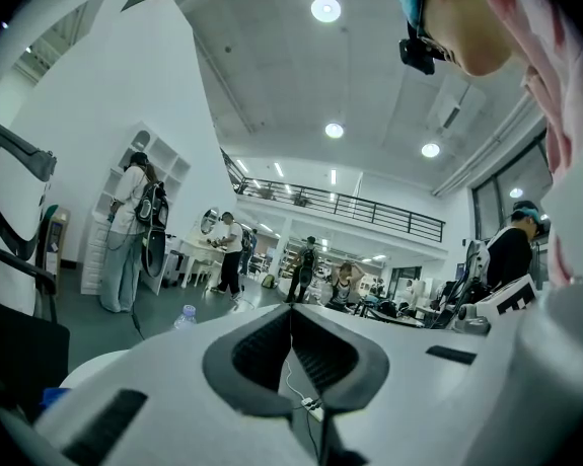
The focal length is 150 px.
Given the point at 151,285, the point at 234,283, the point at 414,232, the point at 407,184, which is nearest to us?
the point at 151,285

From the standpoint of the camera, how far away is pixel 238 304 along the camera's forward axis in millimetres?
2442

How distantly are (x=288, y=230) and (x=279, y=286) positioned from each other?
5.628ft

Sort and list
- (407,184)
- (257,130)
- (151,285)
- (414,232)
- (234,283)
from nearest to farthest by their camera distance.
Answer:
(151,285), (234,283), (414,232), (407,184), (257,130)

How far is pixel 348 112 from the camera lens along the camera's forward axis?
3918 millimetres

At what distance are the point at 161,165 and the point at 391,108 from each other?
222.44 inches

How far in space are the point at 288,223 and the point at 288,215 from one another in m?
0.27

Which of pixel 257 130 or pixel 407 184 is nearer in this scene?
pixel 407 184

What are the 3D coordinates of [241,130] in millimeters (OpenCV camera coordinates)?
(-2164, -4513, 5715)

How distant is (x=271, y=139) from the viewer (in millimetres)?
5668

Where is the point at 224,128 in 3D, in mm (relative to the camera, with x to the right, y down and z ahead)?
(-2999, -4728, 5688)

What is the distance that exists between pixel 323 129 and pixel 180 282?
20.136 feet

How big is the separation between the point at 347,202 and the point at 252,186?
11.911ft

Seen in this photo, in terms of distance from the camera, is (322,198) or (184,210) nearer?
(184,210)

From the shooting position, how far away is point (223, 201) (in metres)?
3.10

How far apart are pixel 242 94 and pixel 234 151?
256.8cm

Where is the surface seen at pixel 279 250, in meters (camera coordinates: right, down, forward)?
(-0.375, 0.549, 4.663)

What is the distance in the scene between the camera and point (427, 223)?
406.7cm

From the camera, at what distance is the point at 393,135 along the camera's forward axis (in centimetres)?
402.7

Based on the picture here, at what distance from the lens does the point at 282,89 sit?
368.2cm

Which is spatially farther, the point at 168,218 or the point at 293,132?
the point at 293,132

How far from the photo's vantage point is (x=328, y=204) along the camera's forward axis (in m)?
5.16

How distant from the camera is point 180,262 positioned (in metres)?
2.00
